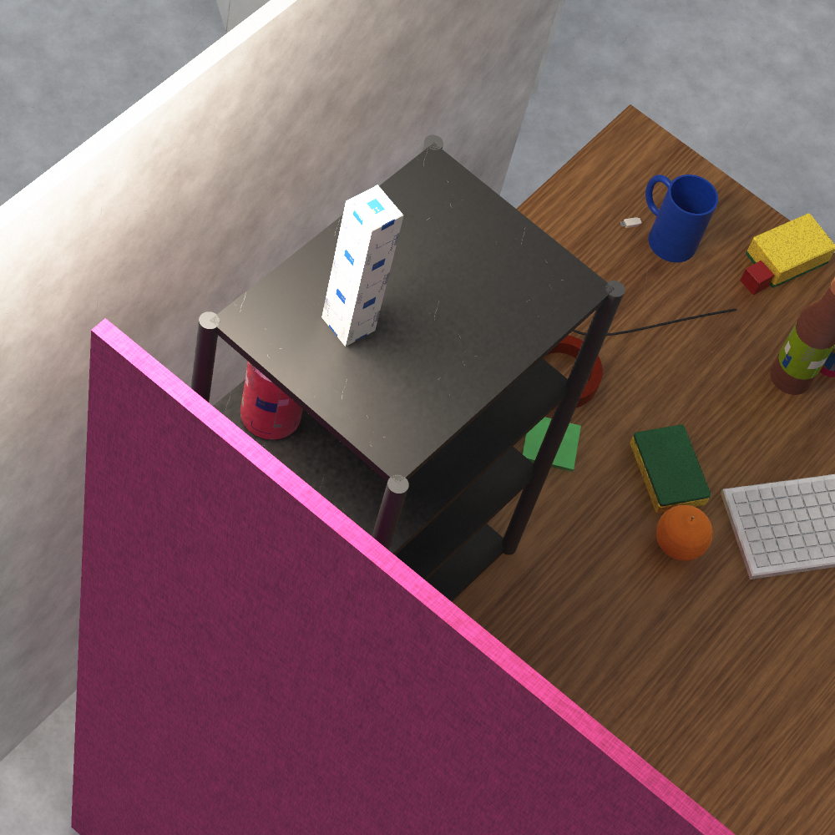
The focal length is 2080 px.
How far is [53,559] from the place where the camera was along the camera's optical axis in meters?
2.858

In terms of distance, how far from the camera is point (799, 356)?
2.794m

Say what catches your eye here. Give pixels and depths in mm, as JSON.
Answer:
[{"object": "block", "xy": [756, 277], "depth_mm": 2923}, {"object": "box", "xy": [361, 265], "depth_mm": 1969}]

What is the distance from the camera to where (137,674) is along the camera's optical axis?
8.472ft

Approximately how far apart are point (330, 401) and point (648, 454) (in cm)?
80.1

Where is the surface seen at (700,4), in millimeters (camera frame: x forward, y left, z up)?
(4341, -592, 862)

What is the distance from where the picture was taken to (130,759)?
281.3cm

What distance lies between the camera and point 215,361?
2.872 metres

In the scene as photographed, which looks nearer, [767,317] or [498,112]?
[767,317]

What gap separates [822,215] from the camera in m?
4.094

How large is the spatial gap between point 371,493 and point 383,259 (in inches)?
13.20

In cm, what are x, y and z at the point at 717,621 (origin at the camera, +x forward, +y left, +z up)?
(266.1, -38.4, -26.1)

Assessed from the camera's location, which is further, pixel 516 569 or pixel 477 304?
pixel 516 569

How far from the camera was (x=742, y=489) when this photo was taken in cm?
275.4

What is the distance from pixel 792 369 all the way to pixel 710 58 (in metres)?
1.598

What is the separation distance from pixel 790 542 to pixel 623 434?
0.862 feet

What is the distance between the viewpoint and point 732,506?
273.8 cm

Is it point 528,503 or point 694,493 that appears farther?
point 694,493
